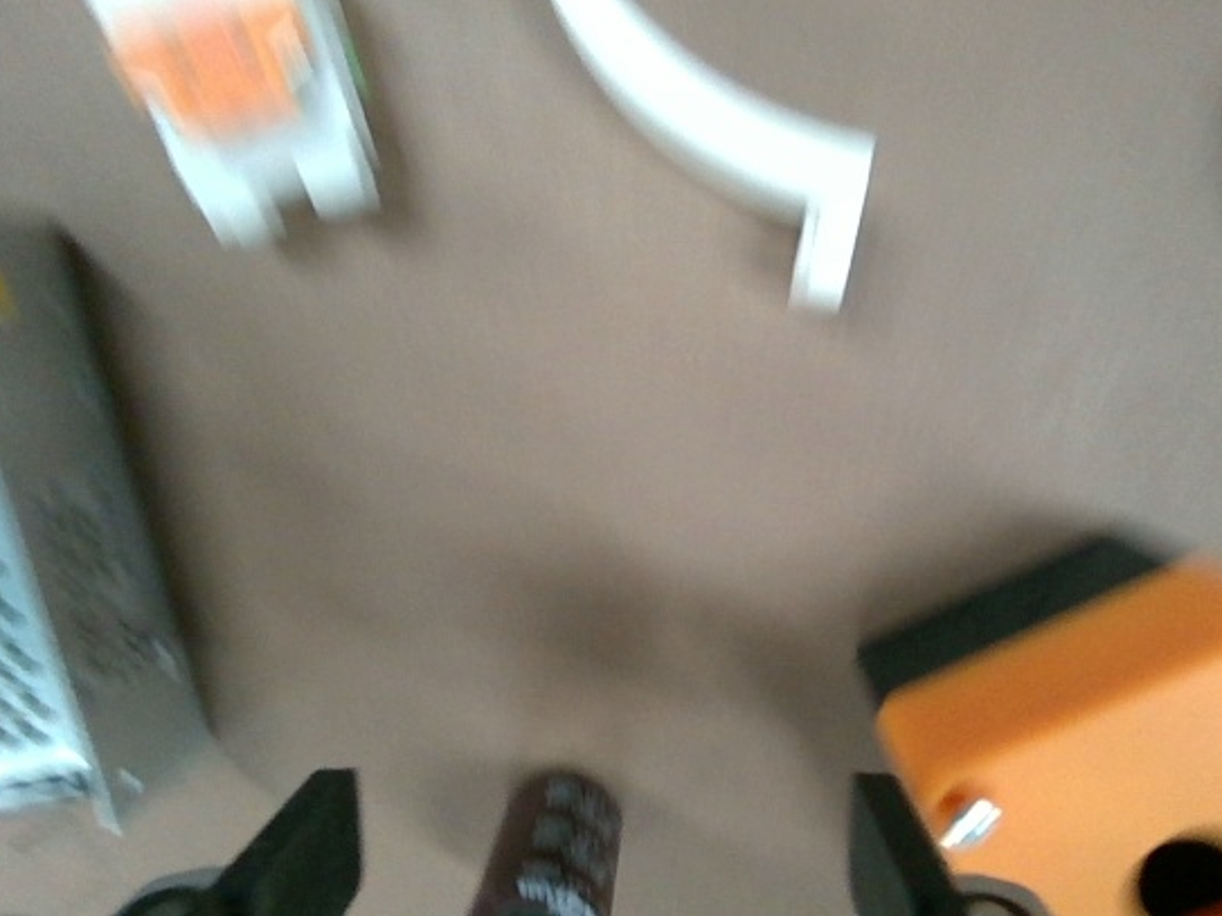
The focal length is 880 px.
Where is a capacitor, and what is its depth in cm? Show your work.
Pixel: (547, 890)
Endpoints: (483, 879), (613, 893)
Apparent size = √((613 - 483)² + (893 - 879)²) = 131 px
Real size ≈ 2.7 cm
Distance from the camera = focal length × real size / apparent size = 880 × 2.7 / 131 = 18.1 cm
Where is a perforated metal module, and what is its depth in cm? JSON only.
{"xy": [32, 602], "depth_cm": 16.5}
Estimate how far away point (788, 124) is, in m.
0.180
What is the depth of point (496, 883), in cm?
17.6
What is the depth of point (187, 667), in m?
0.207
